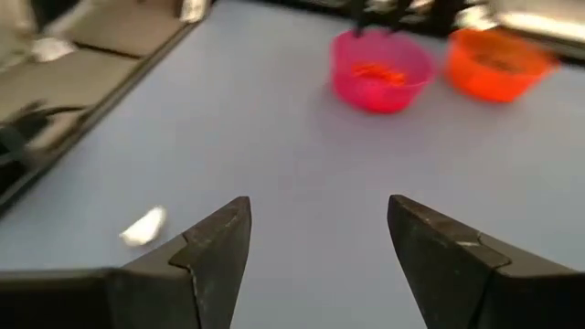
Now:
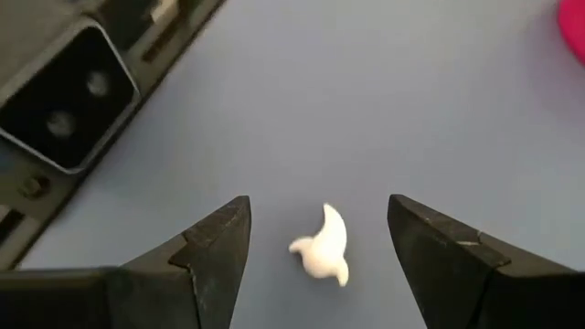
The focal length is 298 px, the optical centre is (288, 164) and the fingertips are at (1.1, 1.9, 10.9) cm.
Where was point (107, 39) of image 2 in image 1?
[19, 134]
